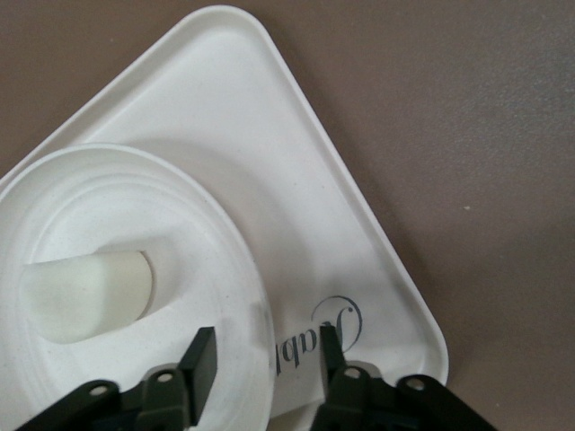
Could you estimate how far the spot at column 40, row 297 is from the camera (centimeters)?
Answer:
15
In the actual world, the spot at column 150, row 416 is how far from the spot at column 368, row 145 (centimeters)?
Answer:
14
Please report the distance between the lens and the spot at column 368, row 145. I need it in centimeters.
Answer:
16
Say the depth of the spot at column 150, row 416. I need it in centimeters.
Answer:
9
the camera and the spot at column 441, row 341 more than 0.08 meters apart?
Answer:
Yes.
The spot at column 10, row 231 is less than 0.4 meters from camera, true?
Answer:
Yes.
